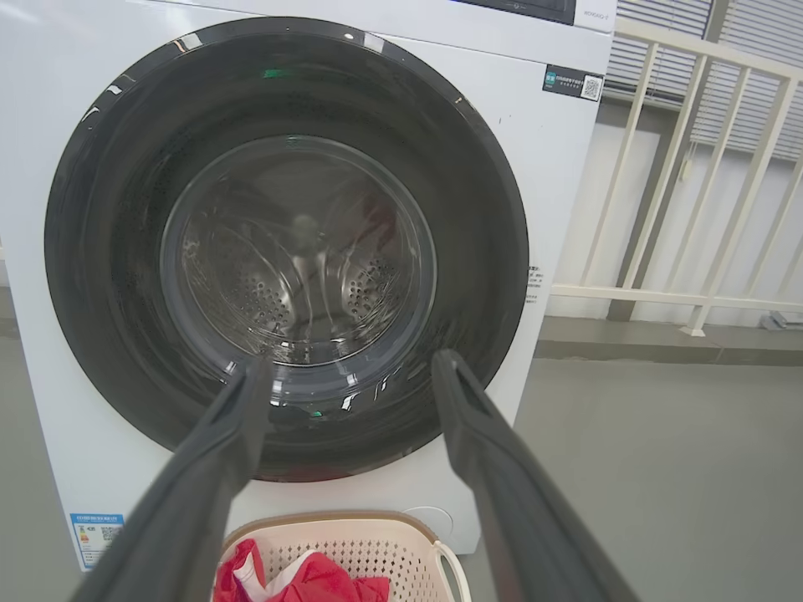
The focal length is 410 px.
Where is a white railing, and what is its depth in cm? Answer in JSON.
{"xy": [631, 30], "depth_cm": 123.0}
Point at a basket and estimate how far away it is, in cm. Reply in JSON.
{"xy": [379, 544], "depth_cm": 58.8}
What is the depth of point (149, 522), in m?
0.065
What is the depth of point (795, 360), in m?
1.636
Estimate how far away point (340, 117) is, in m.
0.375
